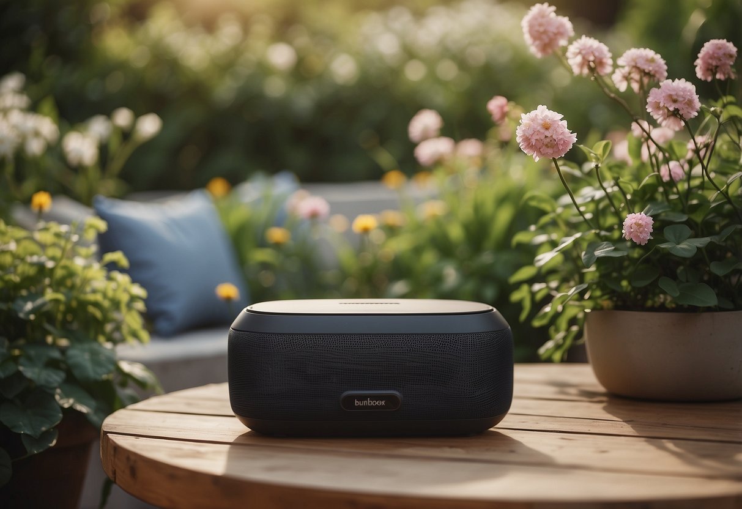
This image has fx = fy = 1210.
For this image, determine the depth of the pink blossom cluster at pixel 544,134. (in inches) Depth: 37.7 in.
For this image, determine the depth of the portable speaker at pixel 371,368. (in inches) Depth: 37.5 in.
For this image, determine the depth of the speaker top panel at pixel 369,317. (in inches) Depth: 38.0 in.
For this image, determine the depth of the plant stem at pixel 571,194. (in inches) Depth: 39.7 in.
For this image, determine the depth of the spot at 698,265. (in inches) Depth: 42.4 in.
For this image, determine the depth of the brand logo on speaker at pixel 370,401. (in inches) Depth: 37.5 in.
